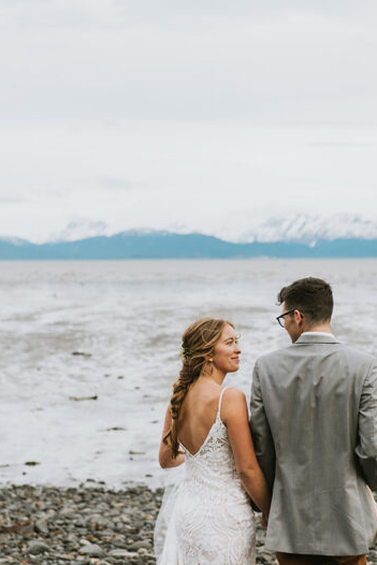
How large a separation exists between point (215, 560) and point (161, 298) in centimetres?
7058

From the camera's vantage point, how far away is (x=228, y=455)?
20.0 ft

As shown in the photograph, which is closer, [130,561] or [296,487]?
[296,487]

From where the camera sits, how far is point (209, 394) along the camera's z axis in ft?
20.0

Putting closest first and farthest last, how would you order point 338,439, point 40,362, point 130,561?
point 338,439
point 130,561
point 40,362

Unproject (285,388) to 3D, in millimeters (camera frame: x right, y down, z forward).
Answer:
(590, 646, 5777)

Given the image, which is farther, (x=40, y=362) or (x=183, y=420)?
(x=40, y=362)

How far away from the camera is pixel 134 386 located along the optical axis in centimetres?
2639

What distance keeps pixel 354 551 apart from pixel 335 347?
1218 mm

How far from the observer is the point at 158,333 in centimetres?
4201

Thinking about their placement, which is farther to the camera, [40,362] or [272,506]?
[40,362]

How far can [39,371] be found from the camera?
1169 inches

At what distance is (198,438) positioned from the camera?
612 centimetres

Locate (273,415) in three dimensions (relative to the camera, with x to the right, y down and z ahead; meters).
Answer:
(0.52, 0.82, 5.84)

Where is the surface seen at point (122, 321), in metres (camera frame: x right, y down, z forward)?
(-3.39, 2.05, 49.65)

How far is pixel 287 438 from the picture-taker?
582 cm

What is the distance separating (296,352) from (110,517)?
8.02 metres

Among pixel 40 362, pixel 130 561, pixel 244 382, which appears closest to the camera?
pixel 130 561

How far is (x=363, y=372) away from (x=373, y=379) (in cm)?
8

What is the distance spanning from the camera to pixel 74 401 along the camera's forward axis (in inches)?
943

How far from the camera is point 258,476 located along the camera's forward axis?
236 inches

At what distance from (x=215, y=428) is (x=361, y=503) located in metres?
1.01

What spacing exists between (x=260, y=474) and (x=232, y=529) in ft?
1.38
